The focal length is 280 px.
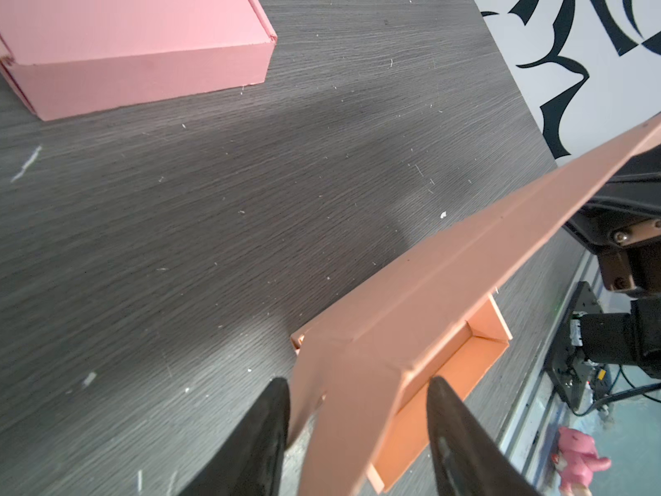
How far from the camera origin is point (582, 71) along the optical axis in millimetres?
460

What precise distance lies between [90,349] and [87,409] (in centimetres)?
2.8

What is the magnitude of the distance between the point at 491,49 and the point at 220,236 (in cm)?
57.4

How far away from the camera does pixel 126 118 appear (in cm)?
19.4

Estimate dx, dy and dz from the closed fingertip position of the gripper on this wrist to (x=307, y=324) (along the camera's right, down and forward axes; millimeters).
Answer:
(-24, 6, 119)

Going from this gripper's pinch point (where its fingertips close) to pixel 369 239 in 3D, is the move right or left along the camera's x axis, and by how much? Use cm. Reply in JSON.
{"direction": "right", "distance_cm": 3.0}

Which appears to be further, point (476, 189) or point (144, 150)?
point (476, 189)

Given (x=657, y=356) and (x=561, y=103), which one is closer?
(x=657, y=356)

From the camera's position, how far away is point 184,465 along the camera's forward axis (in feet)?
0.562

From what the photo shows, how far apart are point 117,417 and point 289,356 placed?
9.6cm

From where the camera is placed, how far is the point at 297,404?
0.362 ft

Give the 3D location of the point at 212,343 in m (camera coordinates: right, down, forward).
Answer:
(-0.075, 0.057, 0.189)

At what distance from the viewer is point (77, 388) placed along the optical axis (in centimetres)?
16.0

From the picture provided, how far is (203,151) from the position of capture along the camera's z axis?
212mm

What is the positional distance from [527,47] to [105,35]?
676mm

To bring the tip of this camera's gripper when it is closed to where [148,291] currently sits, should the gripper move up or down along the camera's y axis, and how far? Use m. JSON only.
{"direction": "up", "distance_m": 0.023}

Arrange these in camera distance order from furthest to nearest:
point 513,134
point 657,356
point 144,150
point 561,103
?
1. point 561,103
2. point 513,134
3. point 657,356
4. point 144,150

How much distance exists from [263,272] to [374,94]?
0.227 meters

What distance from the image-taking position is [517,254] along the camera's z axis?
0.085 metres

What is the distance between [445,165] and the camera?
1.109ft

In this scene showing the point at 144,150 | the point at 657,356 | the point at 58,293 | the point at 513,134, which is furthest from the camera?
the point at 513,134

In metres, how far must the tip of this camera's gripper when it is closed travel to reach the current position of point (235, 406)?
0.124

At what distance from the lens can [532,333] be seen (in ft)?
1.130

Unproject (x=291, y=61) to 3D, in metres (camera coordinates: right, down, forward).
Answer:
(-0.037, -0.168, 0.265)

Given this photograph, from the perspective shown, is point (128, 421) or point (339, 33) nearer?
point (128, 421)

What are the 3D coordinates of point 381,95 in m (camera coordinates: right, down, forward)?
(0.061, -0.166, 0.312)

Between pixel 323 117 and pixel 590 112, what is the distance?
1.826 ft
